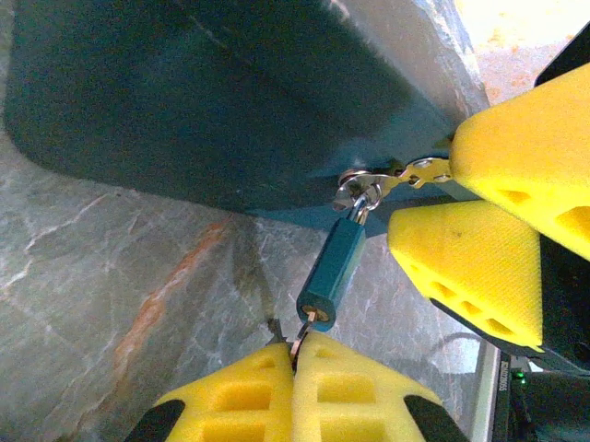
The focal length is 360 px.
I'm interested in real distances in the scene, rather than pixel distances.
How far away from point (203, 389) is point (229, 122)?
53mm

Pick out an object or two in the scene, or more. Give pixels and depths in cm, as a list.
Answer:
- padlock [332,267]: 9.2 cm
- blue box [204,92]: 6.7 cm
- key [303,328]: 9.3 cm
- grey stone-look table [93,305]: 8.4 cm
- metal hasp [364,189]: 10.3 cm

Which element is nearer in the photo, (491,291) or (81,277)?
(81,277)

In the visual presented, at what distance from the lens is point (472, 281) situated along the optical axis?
0.121m

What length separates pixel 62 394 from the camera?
75 millimetres

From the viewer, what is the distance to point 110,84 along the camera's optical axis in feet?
0.210

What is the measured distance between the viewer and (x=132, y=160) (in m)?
0.086

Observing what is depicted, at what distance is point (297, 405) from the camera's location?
6.1 cm

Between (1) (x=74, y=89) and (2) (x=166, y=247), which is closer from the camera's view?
(1) (x=74, y=89)

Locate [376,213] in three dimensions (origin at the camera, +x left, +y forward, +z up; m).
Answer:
(-0.033, 0.139, 0.003)

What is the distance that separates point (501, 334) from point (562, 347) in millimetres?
17

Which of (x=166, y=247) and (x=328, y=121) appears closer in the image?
(x=328, y=121)

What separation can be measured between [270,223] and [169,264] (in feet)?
0.159

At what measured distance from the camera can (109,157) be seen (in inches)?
3.29

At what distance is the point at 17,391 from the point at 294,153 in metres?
0.077

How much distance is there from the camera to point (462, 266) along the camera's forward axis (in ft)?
0.401

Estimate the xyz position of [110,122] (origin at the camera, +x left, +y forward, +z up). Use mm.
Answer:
(37, 73, 20)

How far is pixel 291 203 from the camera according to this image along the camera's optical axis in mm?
126
